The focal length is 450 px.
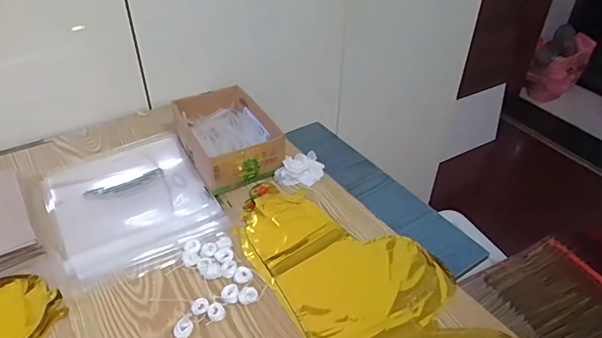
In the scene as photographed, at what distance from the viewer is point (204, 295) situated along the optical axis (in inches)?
21.28

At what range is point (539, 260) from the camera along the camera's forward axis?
951 mm

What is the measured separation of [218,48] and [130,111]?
570 millimetres

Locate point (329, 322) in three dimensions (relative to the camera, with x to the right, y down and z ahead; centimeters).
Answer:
(3.3, 17.6, 51.3)

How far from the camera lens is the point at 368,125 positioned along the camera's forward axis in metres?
1.780

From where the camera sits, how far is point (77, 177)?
27.19 inches

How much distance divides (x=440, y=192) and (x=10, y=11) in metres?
1.603

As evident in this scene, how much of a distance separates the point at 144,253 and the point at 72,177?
0.203 m

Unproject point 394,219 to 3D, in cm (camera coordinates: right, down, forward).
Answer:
(14.8, 7.9, 71.0)

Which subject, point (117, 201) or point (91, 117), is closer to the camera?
point (117, 201)

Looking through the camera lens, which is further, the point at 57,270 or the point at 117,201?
the point at 117,201

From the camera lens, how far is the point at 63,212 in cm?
63.4

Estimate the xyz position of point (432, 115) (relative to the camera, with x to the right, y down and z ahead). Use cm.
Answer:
(48.2, -19.6, 164.0)

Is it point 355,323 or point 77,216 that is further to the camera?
point 77,216

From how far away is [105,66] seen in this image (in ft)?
2.670

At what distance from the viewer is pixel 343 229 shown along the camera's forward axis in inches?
24.89

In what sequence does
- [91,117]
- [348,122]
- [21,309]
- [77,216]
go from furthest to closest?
[348,122], [91,117], [77,216], [21,309]

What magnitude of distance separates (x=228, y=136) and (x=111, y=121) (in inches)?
10.39

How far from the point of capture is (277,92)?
142.9 cm

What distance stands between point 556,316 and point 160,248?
2.534 ft

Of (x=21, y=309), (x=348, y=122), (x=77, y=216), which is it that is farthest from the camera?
(x=348, y=122)

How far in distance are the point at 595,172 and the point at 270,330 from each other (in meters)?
2.455

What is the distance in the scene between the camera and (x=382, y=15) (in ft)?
5.133
